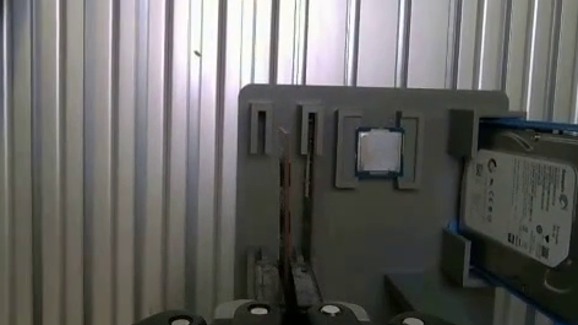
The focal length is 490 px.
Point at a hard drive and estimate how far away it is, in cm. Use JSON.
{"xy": [547, 193], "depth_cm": 27.1}
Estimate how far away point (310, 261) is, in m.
0.37
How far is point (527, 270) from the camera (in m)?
0.29
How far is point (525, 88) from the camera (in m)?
0.37
